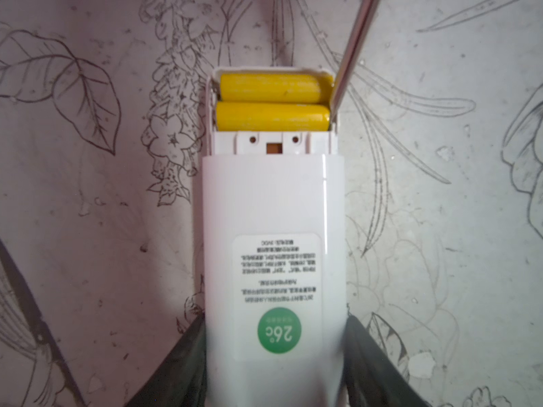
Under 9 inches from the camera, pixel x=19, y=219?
yes
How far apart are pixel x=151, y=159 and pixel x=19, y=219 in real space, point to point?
2.5 inches
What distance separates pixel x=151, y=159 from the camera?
3.9 inches
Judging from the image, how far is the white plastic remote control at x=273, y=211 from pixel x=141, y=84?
3.1 inches
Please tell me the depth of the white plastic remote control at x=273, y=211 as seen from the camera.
3.2 inches
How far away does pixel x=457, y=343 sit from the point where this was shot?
4.0 inches
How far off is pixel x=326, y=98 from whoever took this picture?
3.5 inches
